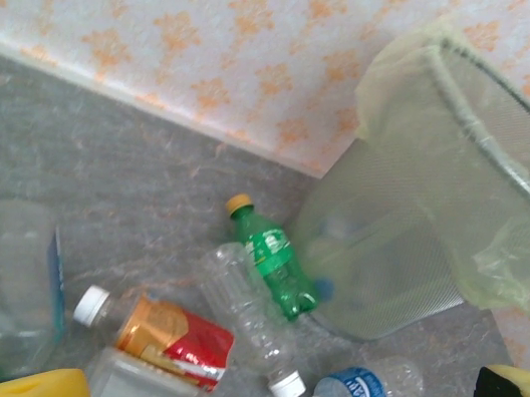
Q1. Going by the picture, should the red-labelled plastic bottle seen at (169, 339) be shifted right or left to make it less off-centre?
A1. right

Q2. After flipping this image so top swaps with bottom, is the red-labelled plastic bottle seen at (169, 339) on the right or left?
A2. left

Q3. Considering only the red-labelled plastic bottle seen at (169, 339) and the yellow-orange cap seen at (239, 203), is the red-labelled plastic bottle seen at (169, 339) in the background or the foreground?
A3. the foreground

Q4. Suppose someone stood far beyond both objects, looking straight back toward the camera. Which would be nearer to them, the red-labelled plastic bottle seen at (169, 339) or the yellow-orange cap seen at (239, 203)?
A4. the yellow-orange cap

